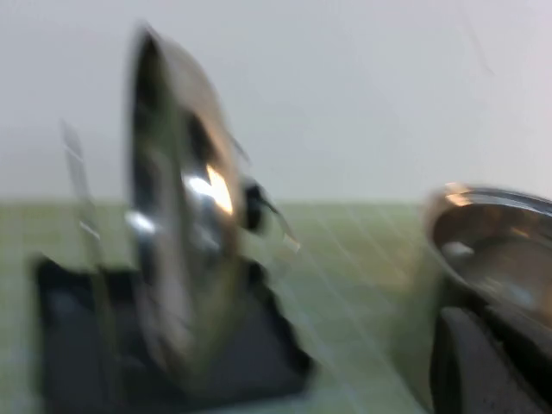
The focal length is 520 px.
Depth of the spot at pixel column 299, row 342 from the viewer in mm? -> Close to 494 millimeters.
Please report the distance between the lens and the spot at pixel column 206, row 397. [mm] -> I'd estimate 408 millimeters.
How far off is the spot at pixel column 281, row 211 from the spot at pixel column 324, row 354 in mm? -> That's roughly 263 millimeters.
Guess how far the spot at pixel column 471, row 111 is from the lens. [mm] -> Approximately 722 millimeters.
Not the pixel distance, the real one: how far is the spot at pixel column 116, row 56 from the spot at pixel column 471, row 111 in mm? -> Around 472 millimeters, point to point.
